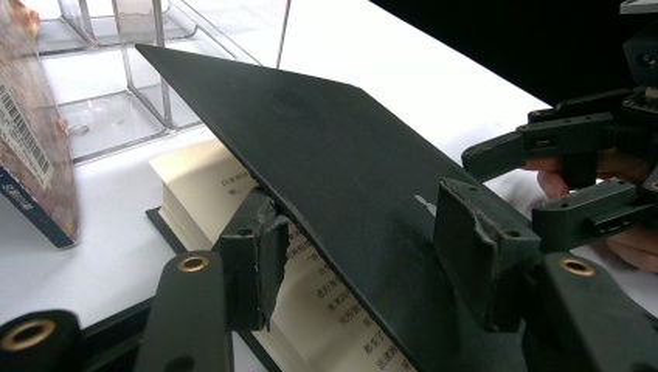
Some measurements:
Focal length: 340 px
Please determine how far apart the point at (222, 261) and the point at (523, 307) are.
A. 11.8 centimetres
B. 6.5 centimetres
B
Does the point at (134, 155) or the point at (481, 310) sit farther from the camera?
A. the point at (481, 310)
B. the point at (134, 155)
B
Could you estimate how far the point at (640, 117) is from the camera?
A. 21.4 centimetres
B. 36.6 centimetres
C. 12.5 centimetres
A
